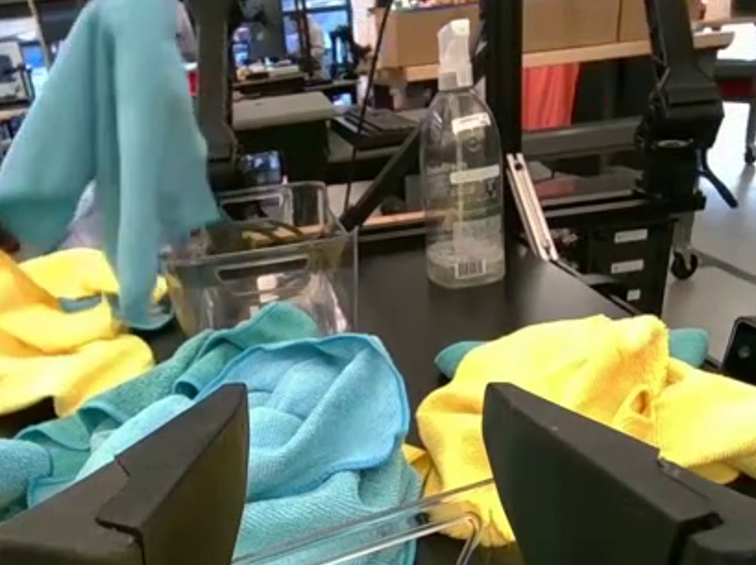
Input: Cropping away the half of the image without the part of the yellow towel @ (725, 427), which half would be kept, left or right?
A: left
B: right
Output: B
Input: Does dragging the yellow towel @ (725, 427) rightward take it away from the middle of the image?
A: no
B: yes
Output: B
